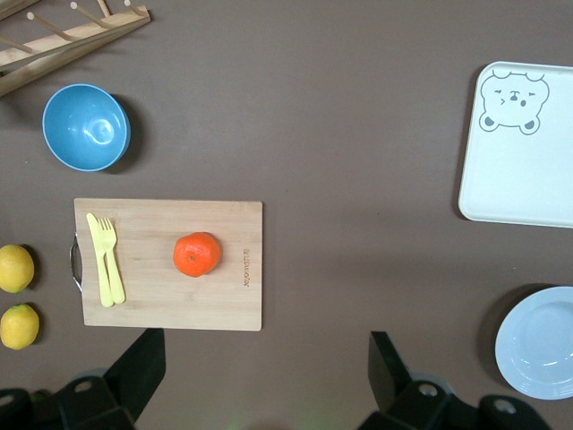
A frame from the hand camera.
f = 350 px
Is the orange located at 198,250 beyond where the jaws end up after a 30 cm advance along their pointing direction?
yes

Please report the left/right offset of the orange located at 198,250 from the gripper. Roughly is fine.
I'd say 14 cm left.

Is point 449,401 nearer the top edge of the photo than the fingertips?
No.

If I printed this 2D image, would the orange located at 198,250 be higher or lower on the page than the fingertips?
In the 2D image, the orange located at 198,250 appears higher than the fingertips.

